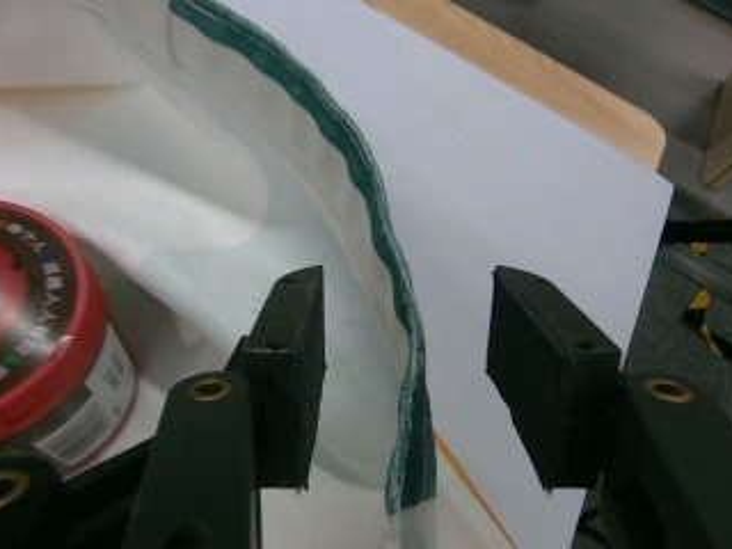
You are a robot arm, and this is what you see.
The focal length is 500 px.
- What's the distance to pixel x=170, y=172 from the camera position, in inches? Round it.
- 7 inches
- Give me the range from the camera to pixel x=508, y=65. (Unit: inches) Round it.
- 15 inches
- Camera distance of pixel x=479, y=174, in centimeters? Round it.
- 29 centimeters
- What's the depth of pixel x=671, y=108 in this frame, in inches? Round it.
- 58 inches
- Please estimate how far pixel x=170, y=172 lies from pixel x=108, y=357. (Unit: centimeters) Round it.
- 7 centimeters
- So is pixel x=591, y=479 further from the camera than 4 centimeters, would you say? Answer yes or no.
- yes
